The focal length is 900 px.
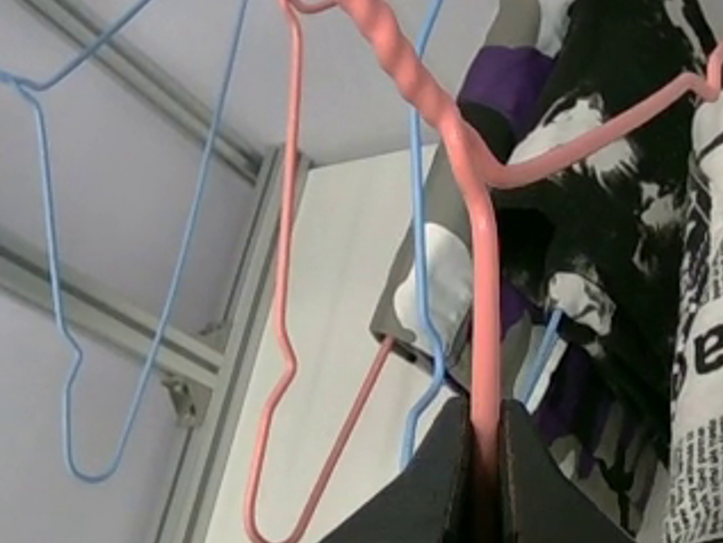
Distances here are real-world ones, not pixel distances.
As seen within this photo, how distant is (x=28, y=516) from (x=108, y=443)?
0.103m

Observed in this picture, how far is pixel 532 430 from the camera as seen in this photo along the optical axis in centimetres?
12.8

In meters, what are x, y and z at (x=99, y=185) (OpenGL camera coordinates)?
(-0.262, 0.086, -0.961)

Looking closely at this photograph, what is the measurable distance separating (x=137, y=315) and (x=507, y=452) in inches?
30.83

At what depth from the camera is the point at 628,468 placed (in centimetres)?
50.8

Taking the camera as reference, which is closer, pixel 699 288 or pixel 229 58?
pixel 699 288

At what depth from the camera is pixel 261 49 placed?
93.2cm

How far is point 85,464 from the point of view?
0.905m

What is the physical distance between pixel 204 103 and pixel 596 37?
2.269 ft

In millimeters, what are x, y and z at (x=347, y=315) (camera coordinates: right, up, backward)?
(-11, -46, -915)

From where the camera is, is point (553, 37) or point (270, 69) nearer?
point (553, 37)

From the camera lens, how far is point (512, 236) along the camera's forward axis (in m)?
0.406

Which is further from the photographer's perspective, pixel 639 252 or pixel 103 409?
pixel 103 409

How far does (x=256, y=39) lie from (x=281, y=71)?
0.152ft

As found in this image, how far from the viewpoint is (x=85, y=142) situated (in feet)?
3.133

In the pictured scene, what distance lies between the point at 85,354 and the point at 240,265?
18.9 centimetres

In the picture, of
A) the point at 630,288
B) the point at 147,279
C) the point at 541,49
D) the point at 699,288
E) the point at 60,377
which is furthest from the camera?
the point at 147,279

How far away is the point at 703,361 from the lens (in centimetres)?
23.6

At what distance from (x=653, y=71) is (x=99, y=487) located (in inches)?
27.73

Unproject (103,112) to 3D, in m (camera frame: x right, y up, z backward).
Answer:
(-0.261, 0.162, -0.975)

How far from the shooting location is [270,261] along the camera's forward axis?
101.4 centimetres

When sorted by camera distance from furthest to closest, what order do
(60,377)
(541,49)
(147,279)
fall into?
(147,279)
(60,377)
(541,49)

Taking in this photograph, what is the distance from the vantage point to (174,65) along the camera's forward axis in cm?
99.3
